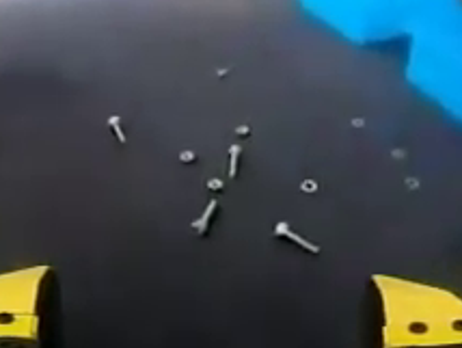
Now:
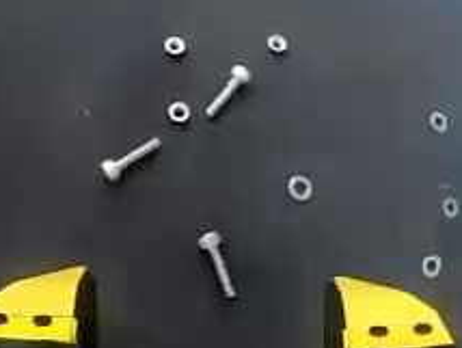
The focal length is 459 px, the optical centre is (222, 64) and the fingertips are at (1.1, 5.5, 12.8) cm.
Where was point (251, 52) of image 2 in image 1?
[231, 141]
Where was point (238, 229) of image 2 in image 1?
[291, 219]
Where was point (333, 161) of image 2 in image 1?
[317, 167]
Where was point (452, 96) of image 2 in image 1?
[358, 106]
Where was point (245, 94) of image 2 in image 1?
[243, 160]
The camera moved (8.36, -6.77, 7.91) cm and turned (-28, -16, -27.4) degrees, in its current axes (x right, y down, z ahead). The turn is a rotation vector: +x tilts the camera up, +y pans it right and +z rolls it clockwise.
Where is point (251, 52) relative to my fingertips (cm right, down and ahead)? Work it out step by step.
Match in image 1: (231, 141)
Lens distortion: small
Without the rotation = (231, 141) rotated by (28, 16, 27.4) degrees = (380, -55)
Parallax in x = 380 - 251 = 129 px
Pixels from centre = 380 - 222 = 158 px
Depth = (focal length * move right - pixels from centre * move ahead) / parallax = (459 * 8.36 - 158 * 7.91) / 129 = (3837.24 - 1249.78) / 129 = 2587.46 / 129 = 20.1 cm
Right of the camera = (x - centre x) * depth / focal length = (251 - 222) * 20.1 / 459 = 1.3 cm
Down from the camera = (y - centre y) * depth / focal length = (52 - 64) * 20.1 / 459 = -0.5 cm
Offset = (right, down, depth) - fingertips = (1.3, -0.5, 20.1) - (1.1, 5.5, 12.8) = (0.2, -6.0, 7.3) cm
If I closed now, would that point be between the fingertips? no
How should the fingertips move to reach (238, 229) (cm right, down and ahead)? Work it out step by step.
Match in image 1: (291, 219)
Lens distortion: small
Without the rotation = (291, 219) rotated by (28, 16, 27.4) degrees = (392, 44)
Parallax in y = 44 - 229 = -185 px
Pixels from centre = 44 - 64 = -20 px
Depth = (focal length * move down - pixels from centre * move ahead) / parallax = (459 * (-6.77) - (-20) * 7.91) / (-185) = (-3107.43 - (-158.2)) / (-185) = -2949.23 / (-185) = 15.9 cm
Right of the camera ≈ 0.6 cm
Down from the camera ≈ 6.0 cm
Offset = (right, down, depth) - fingertips = (0.6, 6.0, 15.9) - (1.1, 5.5, 12.8) = (-0.5, 0.5, 3.1) cm
If I closed now, would that point be between the fingertips? no
